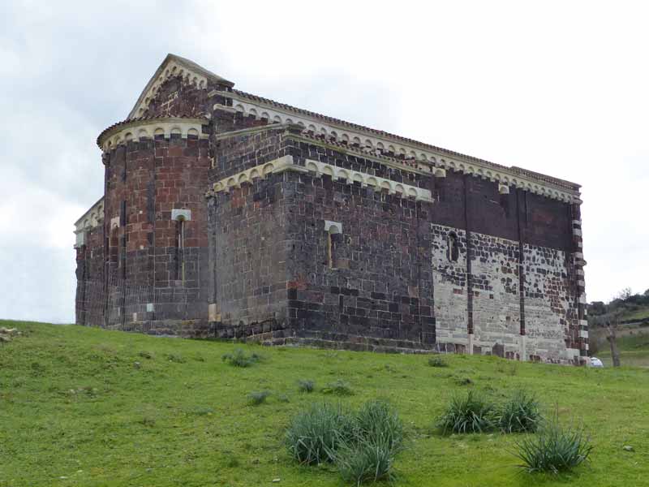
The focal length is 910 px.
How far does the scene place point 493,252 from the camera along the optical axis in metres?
41.3

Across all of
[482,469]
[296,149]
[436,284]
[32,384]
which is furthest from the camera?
[436,284]

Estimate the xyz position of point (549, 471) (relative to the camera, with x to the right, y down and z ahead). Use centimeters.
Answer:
(354, 360, 1441)

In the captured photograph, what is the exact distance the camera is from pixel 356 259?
31812mm

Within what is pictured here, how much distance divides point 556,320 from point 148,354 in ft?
83.9

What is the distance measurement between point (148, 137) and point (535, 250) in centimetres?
2003

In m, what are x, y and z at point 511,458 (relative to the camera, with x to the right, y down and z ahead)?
(3.11, 3.58, 15.20)

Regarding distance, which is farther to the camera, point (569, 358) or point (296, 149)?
point (569, 358)

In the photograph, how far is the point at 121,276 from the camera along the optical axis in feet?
106

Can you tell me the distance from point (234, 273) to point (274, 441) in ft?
49.3

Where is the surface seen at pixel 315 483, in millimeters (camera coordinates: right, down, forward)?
(-138, 3879, 14805)

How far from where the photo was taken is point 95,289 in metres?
37.5

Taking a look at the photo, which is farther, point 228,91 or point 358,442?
point 228,91

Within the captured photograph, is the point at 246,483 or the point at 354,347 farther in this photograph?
the point at 354,347

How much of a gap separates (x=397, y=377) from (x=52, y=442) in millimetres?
10418

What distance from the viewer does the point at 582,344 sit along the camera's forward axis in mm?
44969

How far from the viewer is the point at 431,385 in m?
24.0

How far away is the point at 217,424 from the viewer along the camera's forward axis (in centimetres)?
1841

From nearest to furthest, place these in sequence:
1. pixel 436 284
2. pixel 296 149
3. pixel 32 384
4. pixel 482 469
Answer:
pixel 482 469, pixel 32 384, pixel 296 149, pixel 436 284

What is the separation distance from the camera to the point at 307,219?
3050cm

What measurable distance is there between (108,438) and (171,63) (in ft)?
71.6

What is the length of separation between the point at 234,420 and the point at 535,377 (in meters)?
11.9

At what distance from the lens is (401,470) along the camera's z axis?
49.4ft
